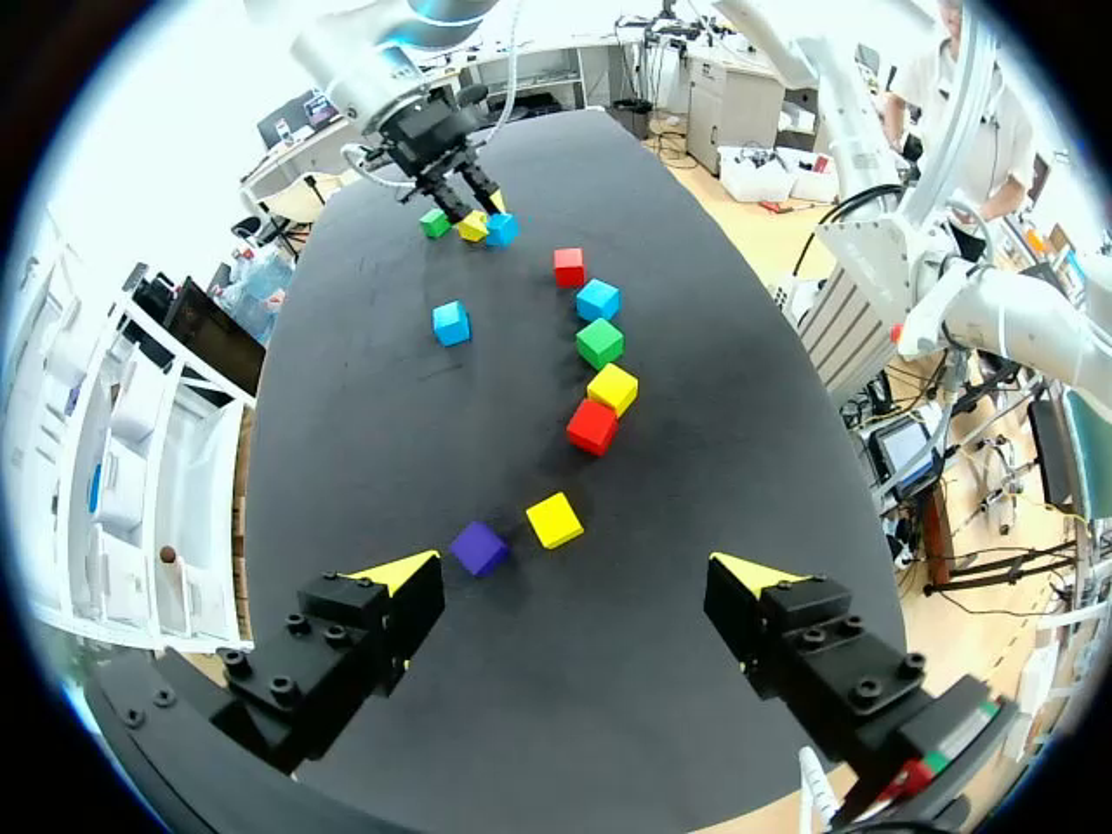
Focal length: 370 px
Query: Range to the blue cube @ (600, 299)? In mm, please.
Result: Roughly 330 millimetres.
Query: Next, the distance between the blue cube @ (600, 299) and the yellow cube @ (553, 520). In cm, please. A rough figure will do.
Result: Roughly 20 centimetres.
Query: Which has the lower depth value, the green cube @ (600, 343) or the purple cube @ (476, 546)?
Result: The purple cube.
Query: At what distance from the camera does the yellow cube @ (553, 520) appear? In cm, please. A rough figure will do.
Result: Roughly 26 centimetres.
